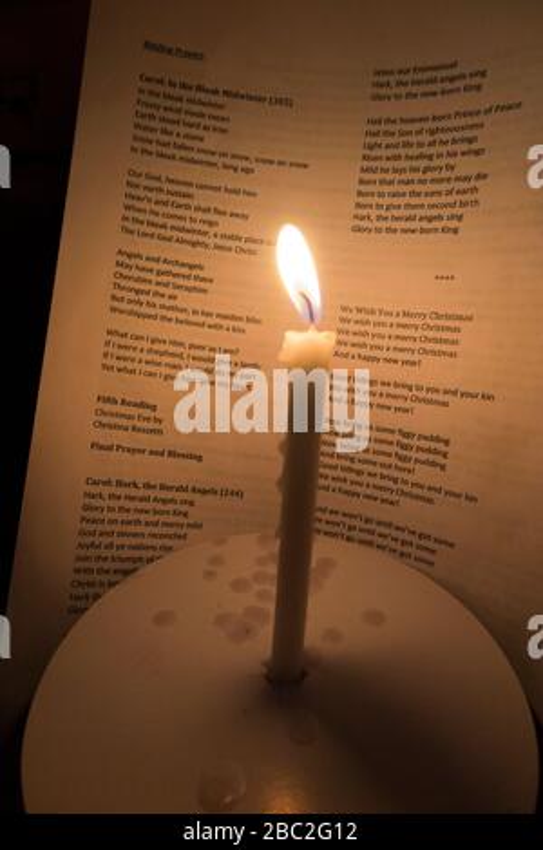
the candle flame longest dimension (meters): 0.026
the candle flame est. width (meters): 0.009
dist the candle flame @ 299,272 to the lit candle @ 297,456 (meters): 0.049
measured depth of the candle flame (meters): 0.213
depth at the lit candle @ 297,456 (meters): 0.200
